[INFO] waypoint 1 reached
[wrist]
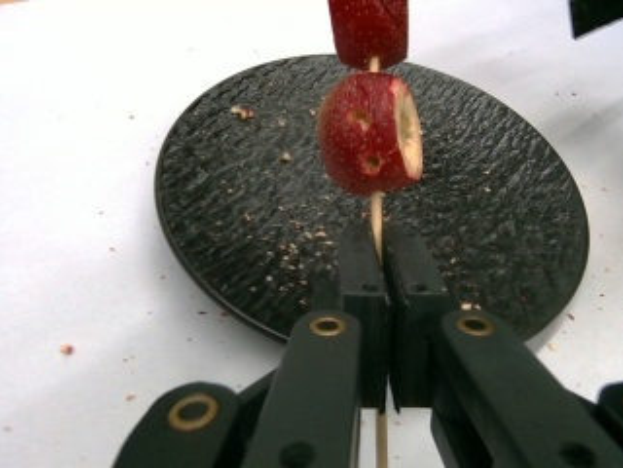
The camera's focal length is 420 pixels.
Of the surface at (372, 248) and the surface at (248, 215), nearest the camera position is the surface at (372, 248).
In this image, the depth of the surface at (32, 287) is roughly 18.0 cm.
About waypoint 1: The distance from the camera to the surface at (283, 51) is 31.4 cm.
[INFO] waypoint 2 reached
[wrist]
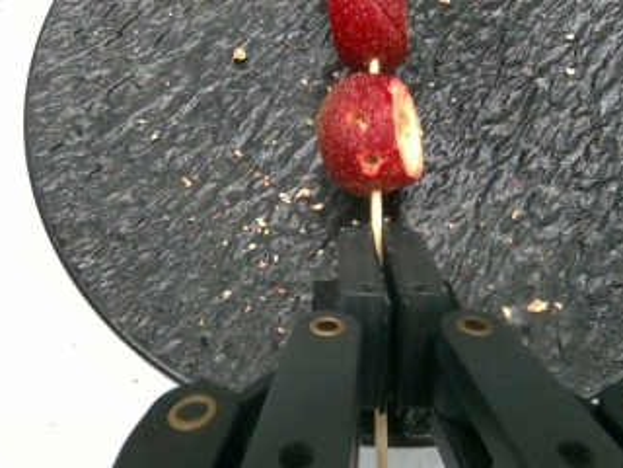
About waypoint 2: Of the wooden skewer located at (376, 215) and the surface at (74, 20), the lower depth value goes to the wooden skewer located at (376, 215).
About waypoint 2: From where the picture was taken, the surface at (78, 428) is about 11.8 cm away.
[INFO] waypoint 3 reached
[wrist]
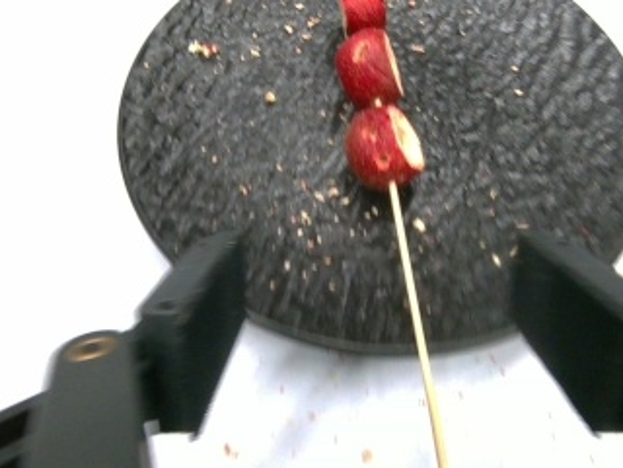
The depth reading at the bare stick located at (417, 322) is 12.6 cm.
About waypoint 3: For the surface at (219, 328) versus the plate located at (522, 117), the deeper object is the plate located at (522, 117).
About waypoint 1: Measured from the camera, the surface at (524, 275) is 17.9 cm away.
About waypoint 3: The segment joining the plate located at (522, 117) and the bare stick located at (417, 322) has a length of 10.6 cm.
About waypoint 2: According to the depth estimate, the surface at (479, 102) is 13.3 cm from the camera.
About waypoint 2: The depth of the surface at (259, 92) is 13.7 cm.
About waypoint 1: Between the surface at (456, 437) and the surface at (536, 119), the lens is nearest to the surface at (456, 437).
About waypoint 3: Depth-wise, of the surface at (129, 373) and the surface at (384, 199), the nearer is the surface at (129, 373).
